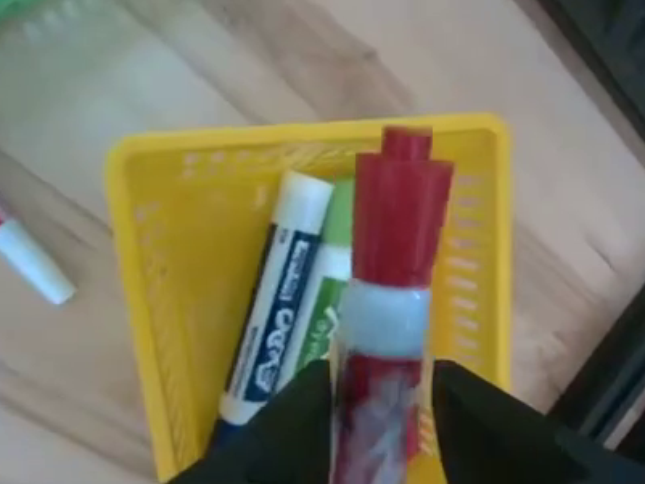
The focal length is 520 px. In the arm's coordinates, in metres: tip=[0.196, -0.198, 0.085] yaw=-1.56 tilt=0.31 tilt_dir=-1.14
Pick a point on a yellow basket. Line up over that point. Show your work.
Yellow basket: at (163, 221)
Going straight down, the gripper lands at: (381, 376)
Gap right in the image ≈ -0.044 m
Gap up in the image ≈ 0.024 m
Image right, in the arm's axes = (cos(yaw), sin(yaw)) = (cos(-1.56), sin(-1.56)) = (0.011, -1.000)
Image up, in the arm's axes = (-sin(yaw), cos(yaw)) = (1.000, 0.011)
Move = gap right · image right + gap up · image up = -0.044 · (0.011, -1.000) + 0.024 · (1.000, 0.011) = (0.024, 0.044) m
Target = tip + move = (0.196, -0.198) + (0.024, 0.044) = (0.220, -0.154) m
Distance to move = √(0.024² + 0.044²) = 0.050 m
Lined up before the move (within 0.02 m)? 0.050 ≥ 0.02, so no
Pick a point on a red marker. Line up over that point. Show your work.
Red marker: at (382, 332)
Going straight down, the gripper lands at: (381, 376)
Gap right in the image ≈ -0.007 m
Gap up in the image ≈ 0.016 m
Image right, in the arm's axes = (cos(yaw), sin(yaw)) = (cos(-1.56), sin(-1.56)) = (0.011, -1.000)
Image up, in the arm's axes = (-sin(yaw), cos(yaw)) = (1.000, 0.011)
Move = gap right · image right + gap up · image up = -0.007 · (0.011, -1.000) + 0.016 · (1.000, 0.011) = (0.016, 0.007) m
Target = tip + move = (0.196, -0.198) + (0.016, 0.007) = (0.212, -0.191) m
Distance to move = √(0.016² + 0.007²) = 0.017 m
Lined up before the move (within 0.02 m)? 0.017 < 0.02, so yes
